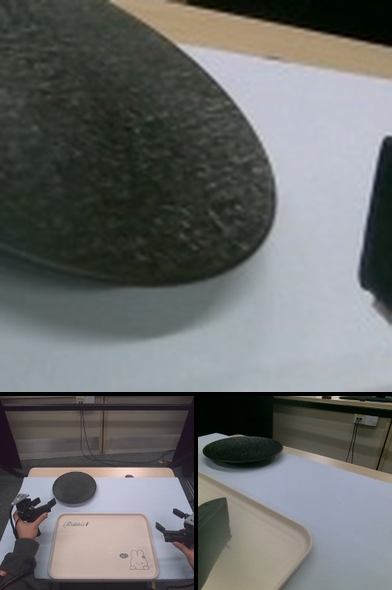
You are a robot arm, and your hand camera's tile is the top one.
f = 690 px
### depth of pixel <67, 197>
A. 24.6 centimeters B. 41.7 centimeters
A

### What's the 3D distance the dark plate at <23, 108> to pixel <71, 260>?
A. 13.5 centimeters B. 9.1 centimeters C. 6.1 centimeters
B

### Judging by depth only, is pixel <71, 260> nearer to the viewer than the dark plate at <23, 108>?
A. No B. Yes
B

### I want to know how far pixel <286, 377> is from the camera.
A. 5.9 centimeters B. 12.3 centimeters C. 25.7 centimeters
C

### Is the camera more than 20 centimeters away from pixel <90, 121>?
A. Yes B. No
A

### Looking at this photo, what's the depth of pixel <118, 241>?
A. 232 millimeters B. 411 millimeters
A

